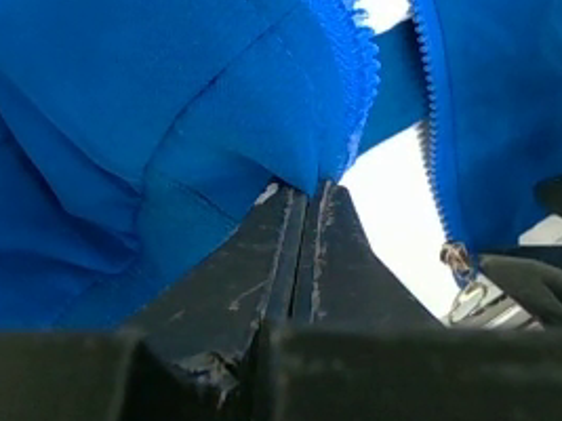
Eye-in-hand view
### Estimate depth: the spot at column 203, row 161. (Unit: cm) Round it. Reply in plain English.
The distance between the lens and the spot at column 203, row 161 is 16cm.

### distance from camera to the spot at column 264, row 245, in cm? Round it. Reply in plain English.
The spot at column 264, row 245 has a depth from the camera of 11cm.

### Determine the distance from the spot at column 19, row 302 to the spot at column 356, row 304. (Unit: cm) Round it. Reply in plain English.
The distance of the spot at column 19, row 302 from the spot at column 356, row 304 is about 14cm.

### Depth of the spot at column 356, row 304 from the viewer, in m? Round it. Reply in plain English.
The estimated depth of the spot at column 356, row 304 from the camera is 0.09m.

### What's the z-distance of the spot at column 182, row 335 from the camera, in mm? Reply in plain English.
In camera coordinates, the spot at column 182, row 335 has a depth of 81mm.

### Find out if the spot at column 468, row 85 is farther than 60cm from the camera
no

